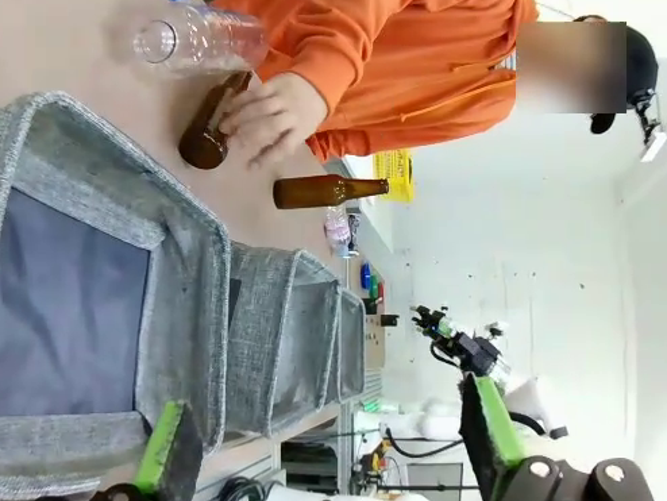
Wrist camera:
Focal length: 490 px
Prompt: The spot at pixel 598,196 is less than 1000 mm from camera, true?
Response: No.

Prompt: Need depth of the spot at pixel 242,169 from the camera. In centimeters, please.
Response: 69.6 cm.

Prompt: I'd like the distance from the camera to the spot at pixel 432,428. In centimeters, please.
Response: 202.6 cm.

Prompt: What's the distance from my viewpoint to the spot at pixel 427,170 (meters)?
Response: 3.698 m.

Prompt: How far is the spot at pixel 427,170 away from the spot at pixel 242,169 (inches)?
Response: 124.5 in.

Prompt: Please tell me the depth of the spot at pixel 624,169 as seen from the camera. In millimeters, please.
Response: 3189 mm.

